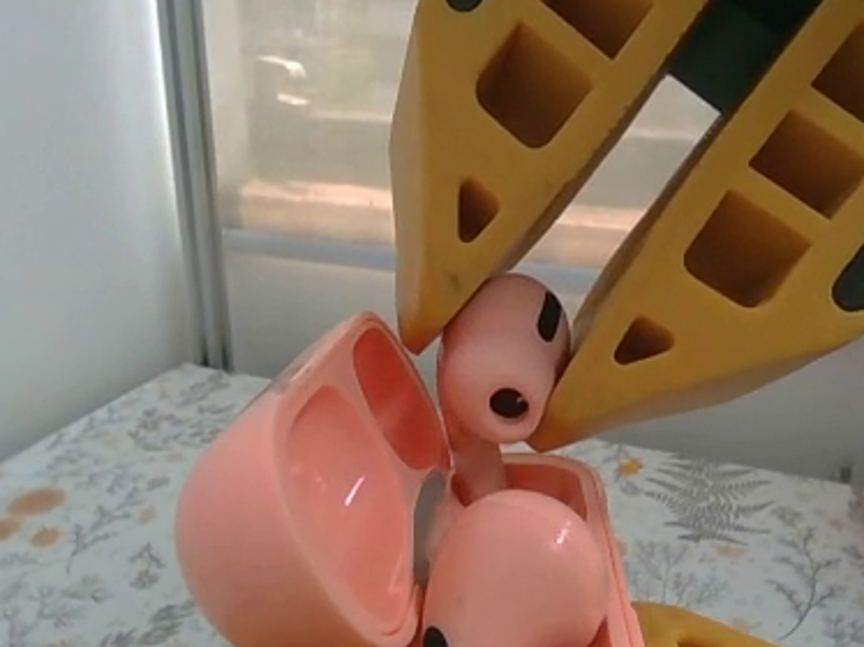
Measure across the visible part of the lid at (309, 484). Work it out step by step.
Real span ~ 2.1 cm
Endpoints: (240, 415), (416, 592)
Apparent span = sqrt((416 - 240)**2 + (592 - 415)**2) = 250 px
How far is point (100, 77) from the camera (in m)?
0.827
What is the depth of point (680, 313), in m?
0.098
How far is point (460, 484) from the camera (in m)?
0.100
